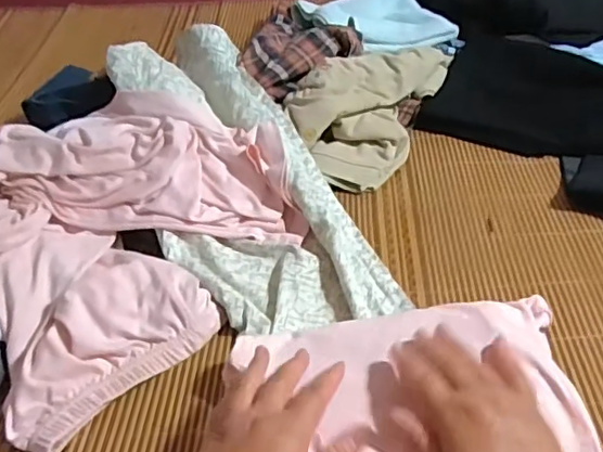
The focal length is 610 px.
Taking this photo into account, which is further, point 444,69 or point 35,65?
point 35,65

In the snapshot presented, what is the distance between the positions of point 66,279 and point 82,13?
719 millimetres

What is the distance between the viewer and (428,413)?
410mm

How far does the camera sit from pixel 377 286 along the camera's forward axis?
23.25 inches

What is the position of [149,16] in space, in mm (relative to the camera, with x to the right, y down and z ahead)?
(-273, -379, 1135)

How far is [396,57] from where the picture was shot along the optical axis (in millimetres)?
804

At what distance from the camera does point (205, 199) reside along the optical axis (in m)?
0.666

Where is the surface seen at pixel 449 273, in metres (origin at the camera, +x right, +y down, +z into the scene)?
(0.151, 0.049, 0.607)

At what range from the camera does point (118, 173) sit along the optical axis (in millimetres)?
698

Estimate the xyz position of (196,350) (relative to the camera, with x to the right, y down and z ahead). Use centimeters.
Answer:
(-9.5, 11.4, 56.9)

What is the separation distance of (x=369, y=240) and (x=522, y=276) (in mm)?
166

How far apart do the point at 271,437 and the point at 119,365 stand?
21.2 cm

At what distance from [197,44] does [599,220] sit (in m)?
0.572

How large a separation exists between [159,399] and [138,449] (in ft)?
0.150

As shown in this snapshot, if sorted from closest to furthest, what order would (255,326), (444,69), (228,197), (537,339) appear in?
(537,339)
(255,326)
(228,197)
(444,69)

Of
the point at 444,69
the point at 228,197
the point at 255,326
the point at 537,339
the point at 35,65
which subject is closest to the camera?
the point at 537,339

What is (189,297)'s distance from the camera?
22.72 inches

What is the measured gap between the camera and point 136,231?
67.5 cm

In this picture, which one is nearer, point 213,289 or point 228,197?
point 213,289

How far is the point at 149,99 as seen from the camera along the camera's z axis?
0.735 m

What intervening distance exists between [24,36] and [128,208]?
23.60 inches

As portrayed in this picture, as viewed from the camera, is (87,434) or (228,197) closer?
(87,434)

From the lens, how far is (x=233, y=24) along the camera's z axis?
1.076 metres
